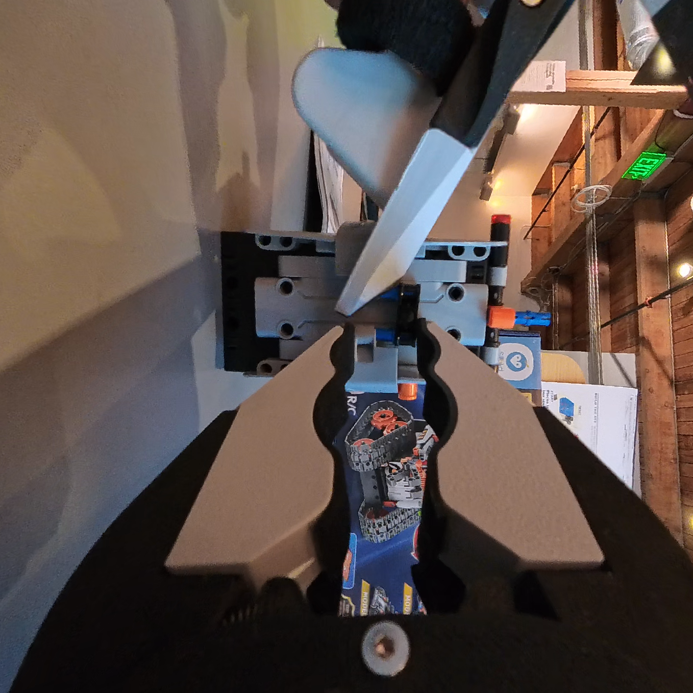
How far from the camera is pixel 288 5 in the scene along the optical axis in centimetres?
24.4

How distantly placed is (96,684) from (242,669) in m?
0.019

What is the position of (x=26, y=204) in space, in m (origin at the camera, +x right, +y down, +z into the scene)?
(-0.061, -0.027, 0.090)

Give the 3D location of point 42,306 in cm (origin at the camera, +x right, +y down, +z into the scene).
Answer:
(-6.1, -0.8, 9.3)

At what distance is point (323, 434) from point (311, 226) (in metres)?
0.242

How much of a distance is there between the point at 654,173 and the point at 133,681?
16.386 feet

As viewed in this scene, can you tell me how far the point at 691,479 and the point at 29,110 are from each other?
479.7 cm

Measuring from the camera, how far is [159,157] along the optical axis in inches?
5.17

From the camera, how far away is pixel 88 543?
0.349 feet

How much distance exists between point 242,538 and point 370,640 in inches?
1.07

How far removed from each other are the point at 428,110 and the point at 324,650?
5.35 inches

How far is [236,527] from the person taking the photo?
7.0cm

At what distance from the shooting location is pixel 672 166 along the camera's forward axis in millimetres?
3726

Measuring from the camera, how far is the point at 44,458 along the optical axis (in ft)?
0.309

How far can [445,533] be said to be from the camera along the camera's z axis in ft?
0.223

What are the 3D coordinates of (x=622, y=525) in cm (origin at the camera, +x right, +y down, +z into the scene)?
(4.7, 3.0, 6.2)

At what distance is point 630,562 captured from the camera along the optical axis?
5.7 centimetres

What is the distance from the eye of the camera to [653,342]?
3.830 meters
